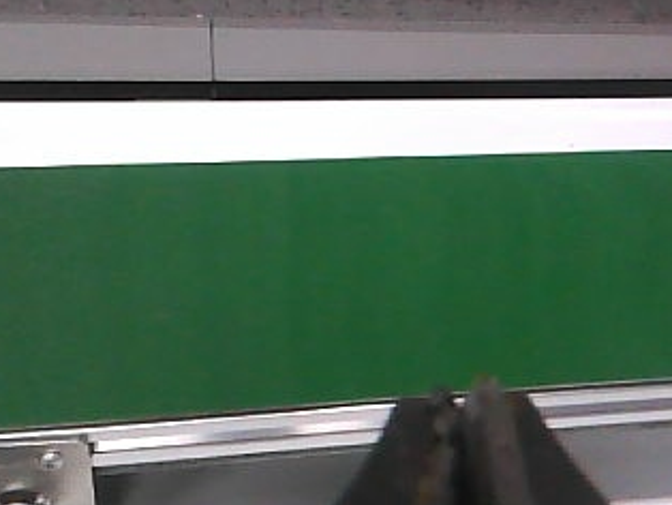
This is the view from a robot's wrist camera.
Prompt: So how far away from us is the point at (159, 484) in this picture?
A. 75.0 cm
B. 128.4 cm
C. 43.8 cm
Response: C

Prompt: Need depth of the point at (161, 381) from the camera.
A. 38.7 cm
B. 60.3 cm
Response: A

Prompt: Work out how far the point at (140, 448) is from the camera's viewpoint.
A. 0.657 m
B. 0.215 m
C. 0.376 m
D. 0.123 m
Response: C

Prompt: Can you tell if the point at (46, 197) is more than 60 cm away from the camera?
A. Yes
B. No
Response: B

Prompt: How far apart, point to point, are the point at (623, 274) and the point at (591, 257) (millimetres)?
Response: 16 mm

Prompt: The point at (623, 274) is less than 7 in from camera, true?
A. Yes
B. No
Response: B

